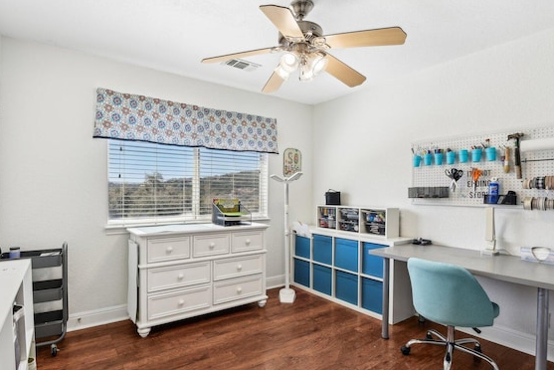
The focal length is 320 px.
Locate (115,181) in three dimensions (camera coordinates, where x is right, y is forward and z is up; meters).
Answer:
(-1.56, 3.03, 0.03)

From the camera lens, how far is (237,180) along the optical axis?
3889 millimetres

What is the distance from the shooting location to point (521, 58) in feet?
8.70

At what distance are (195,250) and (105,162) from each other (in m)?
1.18

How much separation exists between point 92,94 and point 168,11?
1.21 metres

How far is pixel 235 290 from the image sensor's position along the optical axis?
3252mm

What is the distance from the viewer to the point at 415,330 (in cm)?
293

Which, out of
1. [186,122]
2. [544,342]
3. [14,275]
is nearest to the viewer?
[14,275]

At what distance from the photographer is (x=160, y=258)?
110 inches

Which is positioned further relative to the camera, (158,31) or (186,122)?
(186,122)

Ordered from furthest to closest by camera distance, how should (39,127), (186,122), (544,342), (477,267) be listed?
(186,122), (39,127), (477,267), (544,342)

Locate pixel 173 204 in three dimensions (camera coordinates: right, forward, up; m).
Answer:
(-1.12, 3.39, -0.21)

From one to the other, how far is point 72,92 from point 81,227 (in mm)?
1204

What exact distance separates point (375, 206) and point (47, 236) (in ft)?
10.8

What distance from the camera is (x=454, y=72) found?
3050 millimetres

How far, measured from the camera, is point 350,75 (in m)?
2.26

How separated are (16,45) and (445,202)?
399cm

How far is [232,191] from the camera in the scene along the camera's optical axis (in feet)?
12.6

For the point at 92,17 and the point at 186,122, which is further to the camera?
the point at 186,122

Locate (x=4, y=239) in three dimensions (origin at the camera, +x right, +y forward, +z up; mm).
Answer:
(-2215, 2500, -441)

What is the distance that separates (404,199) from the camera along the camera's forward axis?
3443mm

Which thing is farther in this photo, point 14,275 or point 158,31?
point 158,31

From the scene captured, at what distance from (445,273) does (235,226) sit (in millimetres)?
1960
